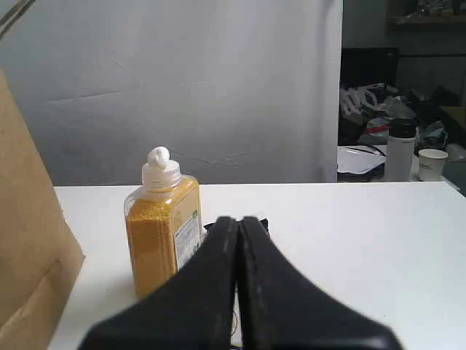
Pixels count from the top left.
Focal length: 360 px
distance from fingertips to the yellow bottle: 10.2in
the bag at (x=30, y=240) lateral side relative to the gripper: left
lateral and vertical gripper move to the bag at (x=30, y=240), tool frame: left by 7.4in, down by 4.5in
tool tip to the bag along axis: 7.6in
